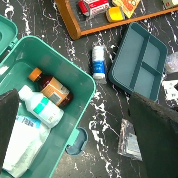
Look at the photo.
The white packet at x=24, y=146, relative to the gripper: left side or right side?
I'd say left.

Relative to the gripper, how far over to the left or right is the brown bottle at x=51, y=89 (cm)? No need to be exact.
Roughly 5 cm left.

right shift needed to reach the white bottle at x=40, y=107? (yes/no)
No

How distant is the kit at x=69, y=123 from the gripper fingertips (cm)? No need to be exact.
My estimate: 20 cm.

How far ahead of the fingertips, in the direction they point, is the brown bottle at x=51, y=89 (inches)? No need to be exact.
Something like 5 in.

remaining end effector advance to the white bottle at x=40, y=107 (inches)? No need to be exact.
Close to 4 in.

